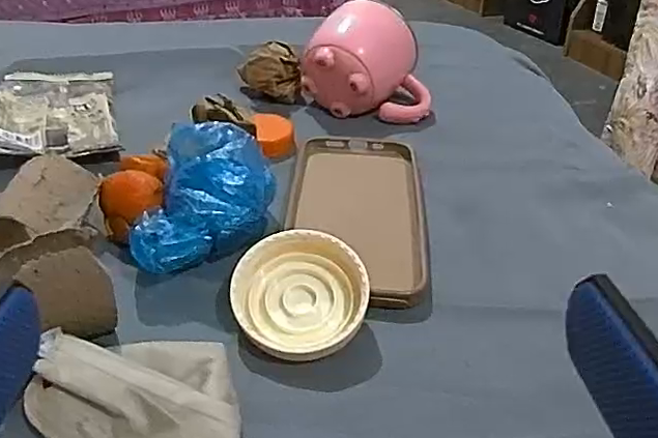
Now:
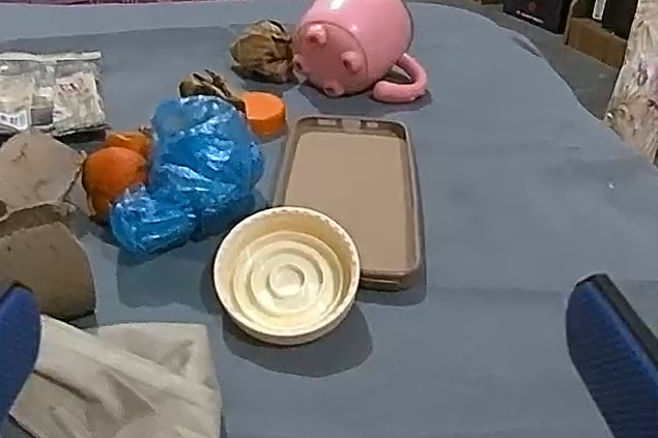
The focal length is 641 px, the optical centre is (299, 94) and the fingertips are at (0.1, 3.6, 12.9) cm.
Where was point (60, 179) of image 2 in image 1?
[79, 202]
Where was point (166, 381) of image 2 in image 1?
[187, 397]
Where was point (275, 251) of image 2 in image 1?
[288, 272]
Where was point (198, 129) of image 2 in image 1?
[214, 155]
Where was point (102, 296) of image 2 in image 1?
[122, 316]
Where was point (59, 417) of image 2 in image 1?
[86, 433]
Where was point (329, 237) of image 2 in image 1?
[339, 258]
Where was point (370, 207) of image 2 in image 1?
[377, 228]
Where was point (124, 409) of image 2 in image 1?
[149, 424]
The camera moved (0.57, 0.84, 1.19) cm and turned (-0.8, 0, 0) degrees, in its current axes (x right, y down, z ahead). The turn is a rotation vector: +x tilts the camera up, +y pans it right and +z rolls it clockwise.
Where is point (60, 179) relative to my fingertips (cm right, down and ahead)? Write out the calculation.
Match in image 1: (79, 202)
Lens distortion: too large to triangulate
Depth ≈ 30.3 cm
Right of the camera ≈ -11.9 cm
Down from the camera ≈ 4.3 cm
From the fingertips = (right, down, depth) - fingertips = (-11.9, 4.3, 30.3) - (0.1, 3.6, 12.9) = (-12.0, 0.7, 17.4) cm
Would the fingertips close on that exact spot? no
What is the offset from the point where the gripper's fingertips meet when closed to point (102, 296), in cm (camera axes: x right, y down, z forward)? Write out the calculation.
Match in image 1: (122, 316)
Lens distortion: noticeable, but triangulation still works here
Without the rotation = (122, 316) rotated by (0.8, 0, 0) degrees = (123, 306)
Parallax in x = 123 - 102 = 21 px
Pixels from centre = 123 - 299 = -176 px
Depth = (focal length * move right - pixels from centre * move ahead) / parallax = (641 * 0.57 - (-176) * 1.19) / 21 = (365.37 - (-209.44)) / 21 = 574.81 / 21 = 27.4 cm
Right of the camera ≈ -9.0 cm
Down from the camera ≈ 9.3 cm
From the fingertips = (right, down, depth) - fingertips = (-9.0, 9.3, 27.4) - (0.1, 3.6, 12.9) = (-9.1, 5.7, 14.5) cm
Would the fingertips close on that exact spot? no
